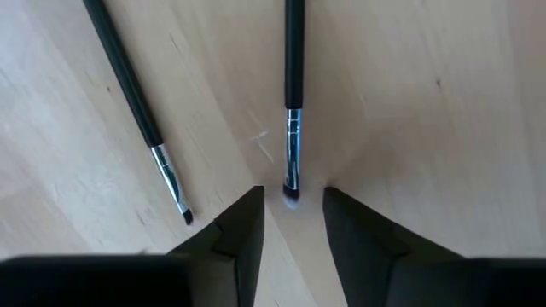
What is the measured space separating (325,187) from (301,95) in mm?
34

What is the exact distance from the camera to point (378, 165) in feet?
0.305

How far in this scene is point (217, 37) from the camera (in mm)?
84

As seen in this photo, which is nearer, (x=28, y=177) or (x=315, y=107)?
(x=315, y=107)

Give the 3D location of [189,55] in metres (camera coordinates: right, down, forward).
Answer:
(-0.026, -0.030, 0.087)

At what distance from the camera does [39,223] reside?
4.86 inches

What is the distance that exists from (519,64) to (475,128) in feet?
0.065

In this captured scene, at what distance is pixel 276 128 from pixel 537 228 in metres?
0.095

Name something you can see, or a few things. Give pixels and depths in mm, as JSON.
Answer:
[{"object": "brush", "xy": [293, 94], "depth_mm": 85}]

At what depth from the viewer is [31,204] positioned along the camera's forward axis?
0.119 meters

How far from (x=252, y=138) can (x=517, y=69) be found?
3.14 inches

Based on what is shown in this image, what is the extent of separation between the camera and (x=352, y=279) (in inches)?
3.13

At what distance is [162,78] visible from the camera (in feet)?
0.298

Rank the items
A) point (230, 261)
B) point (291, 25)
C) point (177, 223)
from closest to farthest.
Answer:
1. point (230, 261)
2. point (291, 25)
3. point (177, 223)

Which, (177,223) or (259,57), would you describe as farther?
(177,223)

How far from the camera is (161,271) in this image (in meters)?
0.034

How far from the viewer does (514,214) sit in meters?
0.093

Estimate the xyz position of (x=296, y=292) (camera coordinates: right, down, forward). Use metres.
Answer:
(0.011, 0.060, 0.119)
